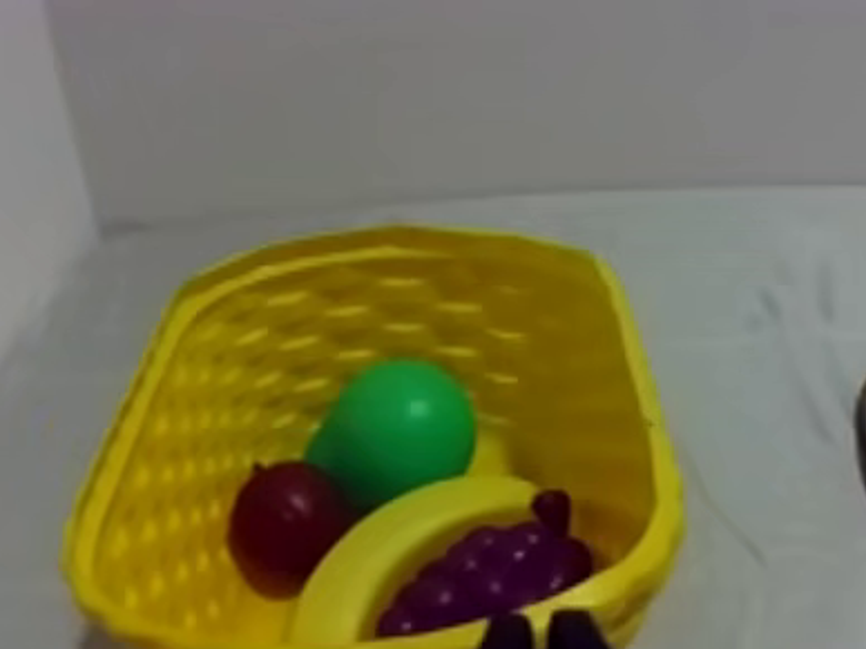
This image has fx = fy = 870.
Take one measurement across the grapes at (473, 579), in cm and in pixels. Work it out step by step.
True span ≈ 8.0 cm
Edges: (377, 628), (567, 533)
Span in the image = √((567 − 377)² + (628 − 533)²) = 212 px
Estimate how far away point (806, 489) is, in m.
0.40
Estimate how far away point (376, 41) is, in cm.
59.4
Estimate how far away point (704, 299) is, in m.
0.53
